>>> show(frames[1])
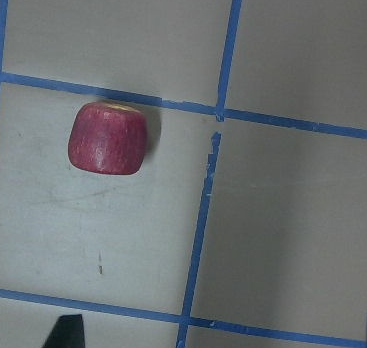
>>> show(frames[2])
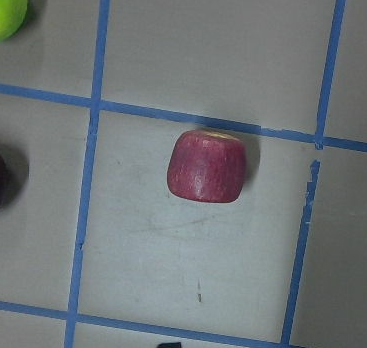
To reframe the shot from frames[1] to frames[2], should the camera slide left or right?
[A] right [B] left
B
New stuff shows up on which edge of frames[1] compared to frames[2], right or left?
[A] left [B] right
B
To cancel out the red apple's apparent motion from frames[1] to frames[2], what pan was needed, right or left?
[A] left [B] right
B
